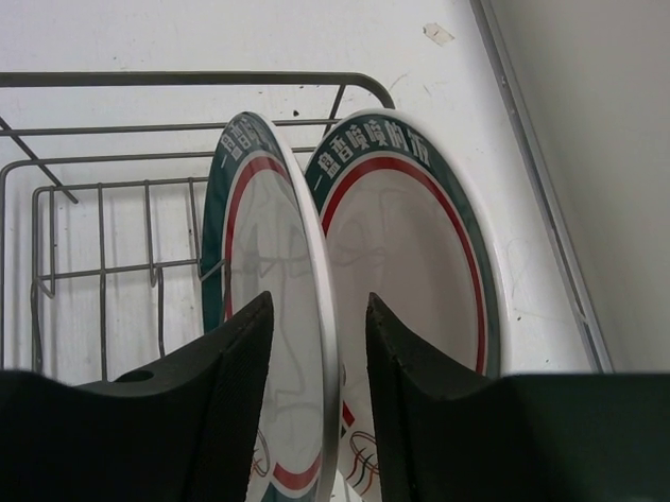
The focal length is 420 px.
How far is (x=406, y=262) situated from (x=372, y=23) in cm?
30.2

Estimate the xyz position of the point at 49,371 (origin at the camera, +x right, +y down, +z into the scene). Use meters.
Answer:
(-0.191, 0.081, 0.274)

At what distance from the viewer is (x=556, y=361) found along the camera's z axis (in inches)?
14.10

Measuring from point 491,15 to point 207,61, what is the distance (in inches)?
11.74

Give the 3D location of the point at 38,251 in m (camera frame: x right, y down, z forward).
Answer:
(-0.209, 0.000, 0.291)

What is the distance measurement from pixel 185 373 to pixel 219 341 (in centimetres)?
2.1

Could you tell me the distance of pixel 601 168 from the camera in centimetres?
34.9

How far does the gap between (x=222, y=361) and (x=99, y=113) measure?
0.317m

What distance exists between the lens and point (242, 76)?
23.1 centimetres

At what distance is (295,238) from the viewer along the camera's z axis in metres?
0.174

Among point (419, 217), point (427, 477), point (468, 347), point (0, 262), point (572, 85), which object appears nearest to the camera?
point (427, 477)

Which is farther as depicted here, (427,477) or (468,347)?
(468,347)

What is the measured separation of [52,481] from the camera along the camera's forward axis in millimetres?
38

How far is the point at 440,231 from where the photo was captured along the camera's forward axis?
0.586 feet

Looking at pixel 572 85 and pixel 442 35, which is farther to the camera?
pixel 442 35

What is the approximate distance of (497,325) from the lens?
140mm

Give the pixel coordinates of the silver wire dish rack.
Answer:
[187, 78]

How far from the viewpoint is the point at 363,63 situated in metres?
0.391

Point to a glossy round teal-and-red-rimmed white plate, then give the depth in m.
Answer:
[267,208], 0.200 m
